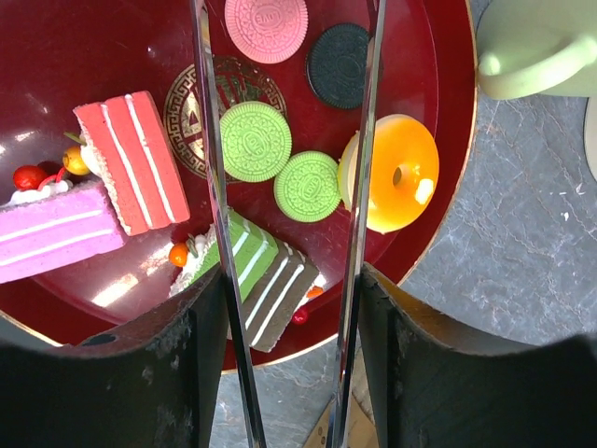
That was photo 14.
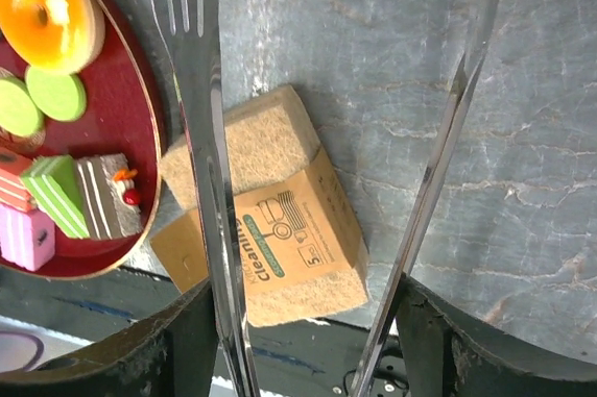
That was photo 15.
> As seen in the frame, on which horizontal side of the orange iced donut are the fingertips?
right
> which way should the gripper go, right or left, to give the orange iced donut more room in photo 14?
left
